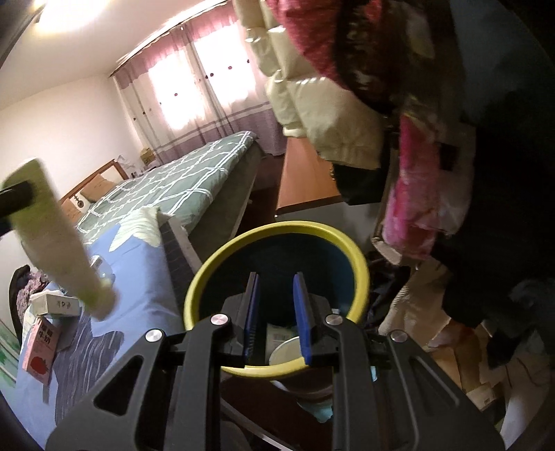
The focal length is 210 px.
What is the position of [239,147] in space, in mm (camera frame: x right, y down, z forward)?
(-293, -655, 1652)

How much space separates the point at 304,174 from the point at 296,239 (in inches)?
19.34

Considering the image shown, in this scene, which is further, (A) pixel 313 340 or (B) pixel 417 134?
(B) pixel 417 134

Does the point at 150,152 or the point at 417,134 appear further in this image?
the point at 150,152

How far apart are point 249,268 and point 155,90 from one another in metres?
3.474

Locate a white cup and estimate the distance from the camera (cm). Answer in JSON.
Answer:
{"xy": [284, 350], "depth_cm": 26.6}

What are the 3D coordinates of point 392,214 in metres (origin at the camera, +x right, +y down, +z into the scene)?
(0.128, -0.013, 0.208)

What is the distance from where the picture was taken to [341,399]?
4.2 cm

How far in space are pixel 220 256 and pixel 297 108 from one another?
24.3 centimetres

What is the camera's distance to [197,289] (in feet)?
0.912

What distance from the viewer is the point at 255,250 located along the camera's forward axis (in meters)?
0.347

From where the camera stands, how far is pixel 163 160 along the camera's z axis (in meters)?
3.074

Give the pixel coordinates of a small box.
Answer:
[56, 303]

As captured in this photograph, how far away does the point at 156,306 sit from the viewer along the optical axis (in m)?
0.214

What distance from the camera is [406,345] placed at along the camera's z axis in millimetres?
57

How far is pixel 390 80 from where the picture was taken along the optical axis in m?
0.139

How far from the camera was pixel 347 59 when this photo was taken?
0.438 feet

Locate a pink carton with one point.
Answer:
(39, 350)

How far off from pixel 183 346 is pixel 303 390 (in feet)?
1.290

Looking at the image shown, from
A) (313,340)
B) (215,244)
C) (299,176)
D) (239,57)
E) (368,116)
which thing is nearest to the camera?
(313,340)
